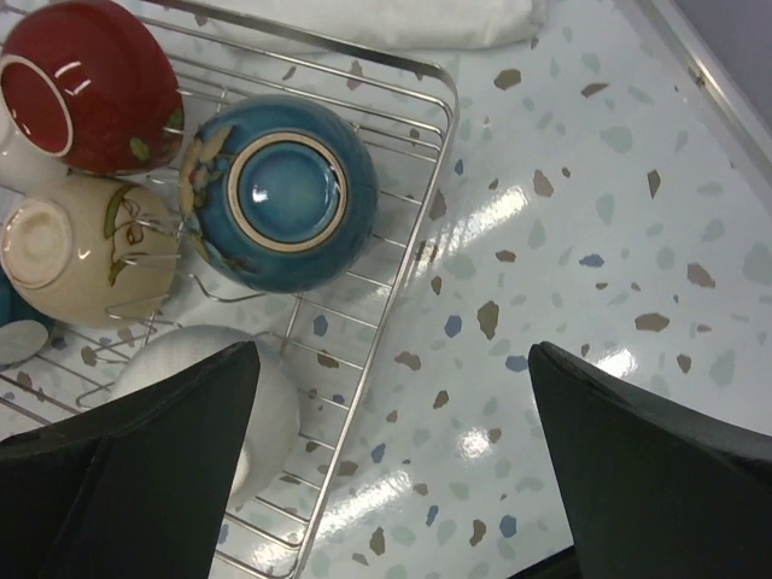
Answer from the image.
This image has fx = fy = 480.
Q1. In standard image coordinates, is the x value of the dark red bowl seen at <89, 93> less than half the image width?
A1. yes

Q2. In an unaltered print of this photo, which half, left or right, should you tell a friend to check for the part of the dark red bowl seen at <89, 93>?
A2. left

